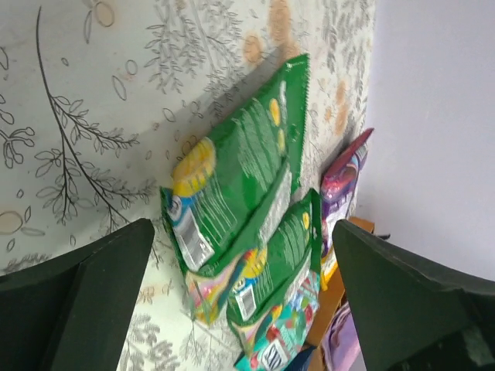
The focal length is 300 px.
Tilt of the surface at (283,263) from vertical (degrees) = 79
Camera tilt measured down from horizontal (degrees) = 31
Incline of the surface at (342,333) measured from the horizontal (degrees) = 16
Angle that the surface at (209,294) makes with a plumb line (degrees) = 48
